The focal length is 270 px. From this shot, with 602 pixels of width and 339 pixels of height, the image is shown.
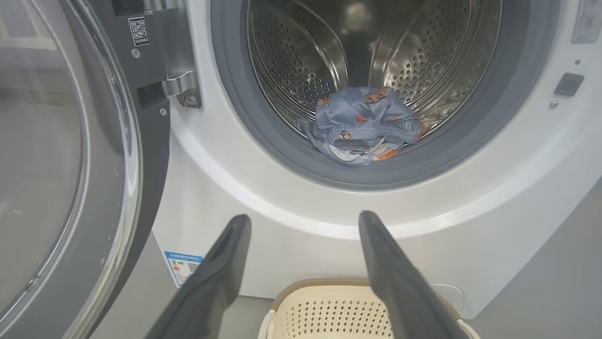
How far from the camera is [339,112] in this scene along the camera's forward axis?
1.230ft

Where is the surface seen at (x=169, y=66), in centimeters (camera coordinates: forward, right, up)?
(25.6, -12.2, 9.6)

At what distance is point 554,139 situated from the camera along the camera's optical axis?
10.93 inches

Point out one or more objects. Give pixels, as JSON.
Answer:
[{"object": "steel drum", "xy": [312, 40]}]

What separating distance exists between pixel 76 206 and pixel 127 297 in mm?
401

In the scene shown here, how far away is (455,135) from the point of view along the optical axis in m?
0.310

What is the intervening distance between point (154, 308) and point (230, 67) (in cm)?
44.8

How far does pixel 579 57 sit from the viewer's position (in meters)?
0.234

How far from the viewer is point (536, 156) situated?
0.291 metres

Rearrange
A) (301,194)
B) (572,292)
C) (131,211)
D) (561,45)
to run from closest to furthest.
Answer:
(131,211) < (561,45) < (301,194) < (572,292)

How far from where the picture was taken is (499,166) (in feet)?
1.010

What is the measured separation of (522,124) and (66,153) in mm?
408

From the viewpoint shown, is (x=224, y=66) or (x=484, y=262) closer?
(x=224, y=66)

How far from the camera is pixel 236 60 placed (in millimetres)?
276

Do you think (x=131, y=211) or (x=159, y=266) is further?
(x=159, y=266)

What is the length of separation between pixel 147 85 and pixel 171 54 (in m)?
0.038

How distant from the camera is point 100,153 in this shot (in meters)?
0.197

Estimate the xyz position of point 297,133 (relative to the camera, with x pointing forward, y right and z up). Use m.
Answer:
(0.358, -0.004, 0.047)
